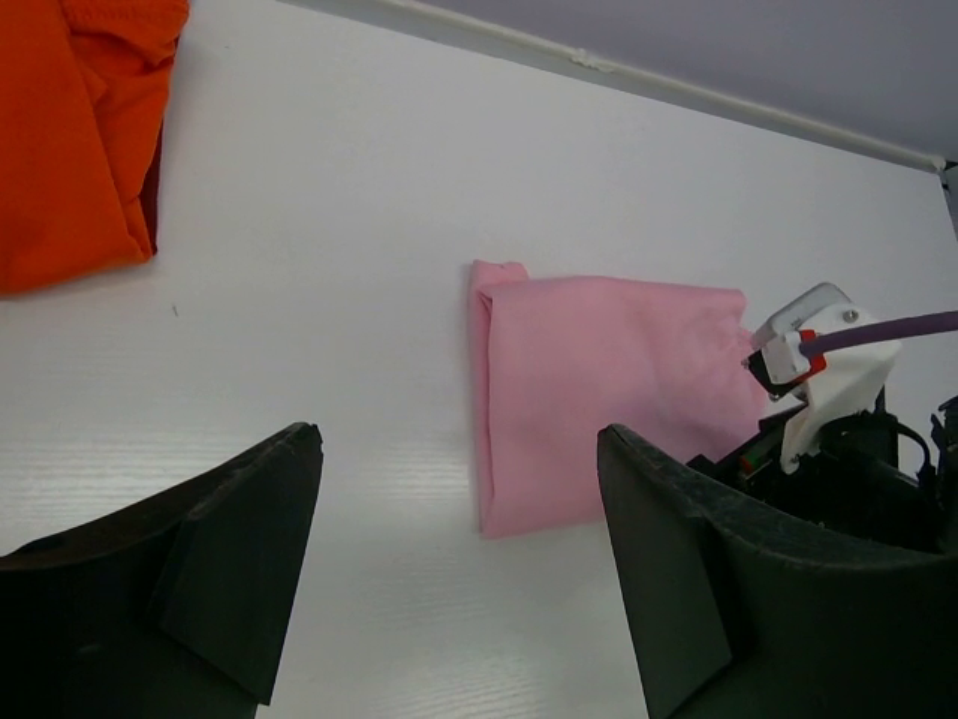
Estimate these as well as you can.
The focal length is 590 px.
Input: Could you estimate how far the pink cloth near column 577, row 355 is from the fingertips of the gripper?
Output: ~27.6 cm
